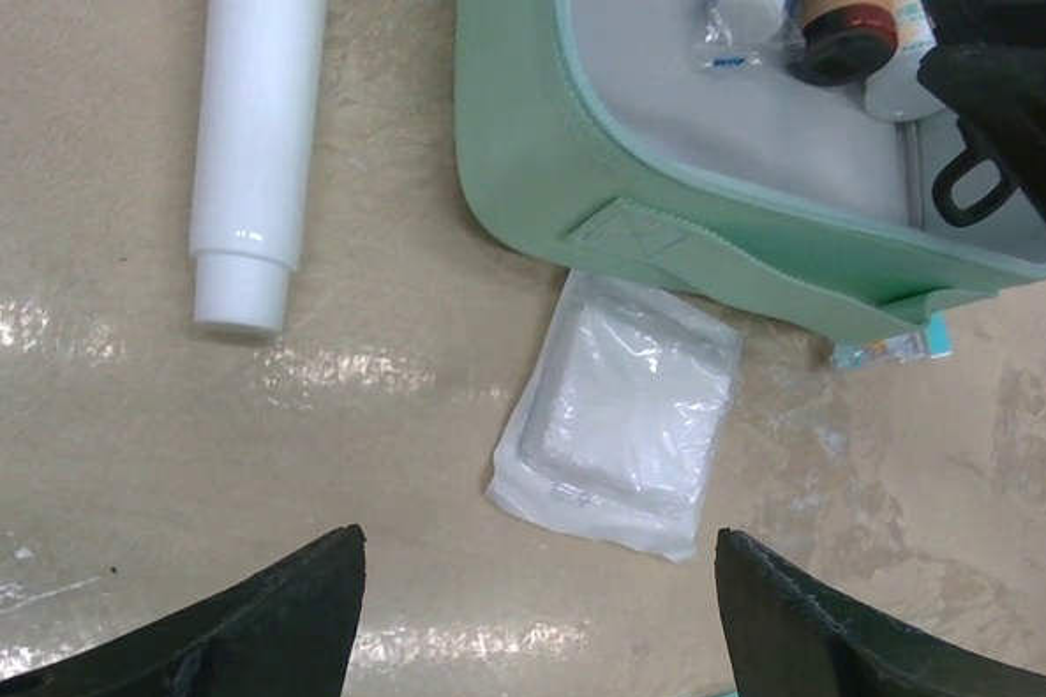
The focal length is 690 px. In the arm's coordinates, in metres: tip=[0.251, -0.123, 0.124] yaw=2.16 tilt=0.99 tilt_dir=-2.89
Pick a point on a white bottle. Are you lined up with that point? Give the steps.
White bottle: at (265, 43)
Where the gripper would land if lowered straight down: (409, 514)
Gap right in the picture ≈ -0.055 m
Gap up in the picture ≈ 0.140 m
Picture right, in the arm's axes = (cos(yaw), sin(yaw)) = (cos(2.16), sin(2.16)) = (-0.556, 0.831)
Picture up, in the arm's axes = (-sin(yaw), cos(yaw)) = (-0.831, -0.556)
Move = gap right · picture right + gap up · picture up = -0.055 · (-0.556, 0.831) + 0.140 · (-0.831, -0.556) = (-0.086, -0.124) m
New position = tip + move = (0.251, -0.123) + (-0.086, -0.124) = (0.165, -0.247) m
Distance to move = √((-0.086)² + (-0.124)²) = 0.151 m
Lined up (within 0.02 m)? 0.151 ≥ 0.02, so no
